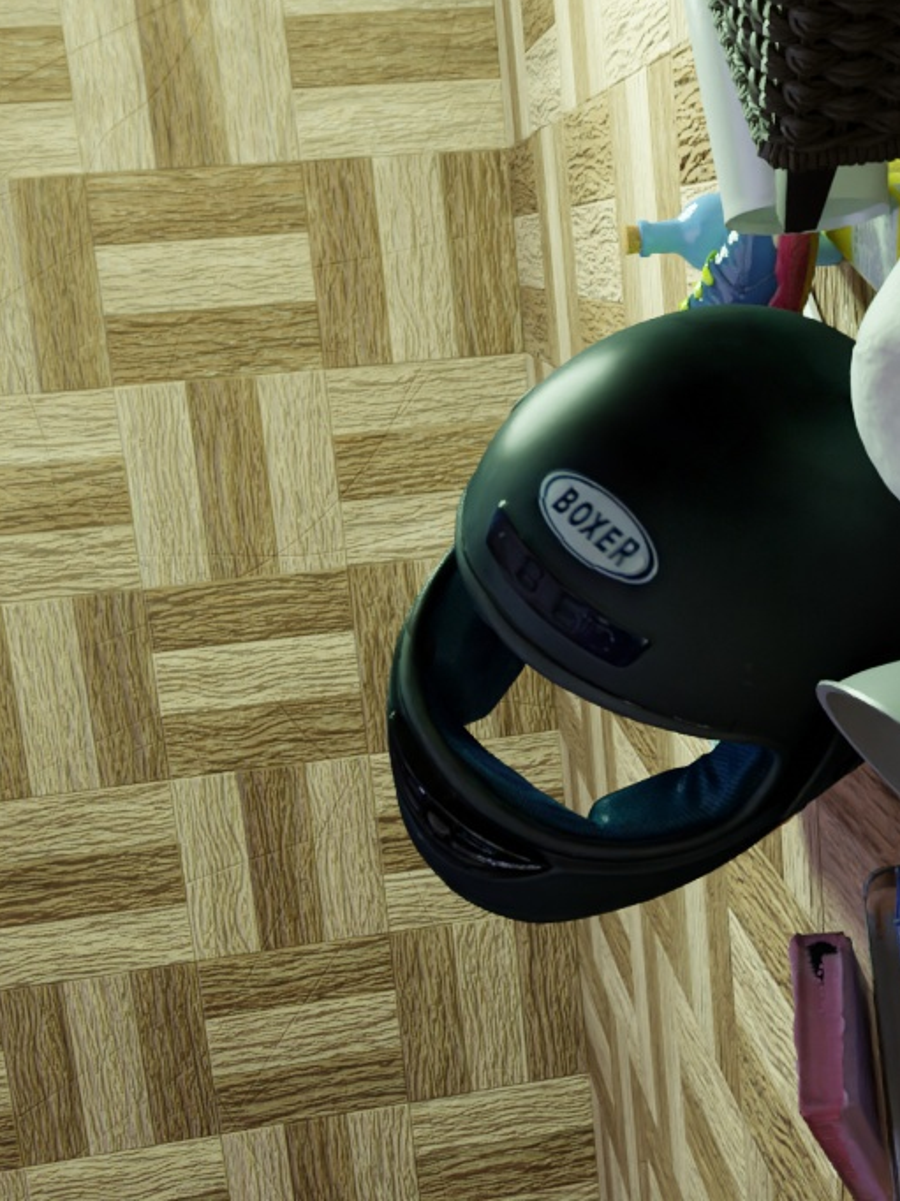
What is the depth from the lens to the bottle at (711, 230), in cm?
96.3
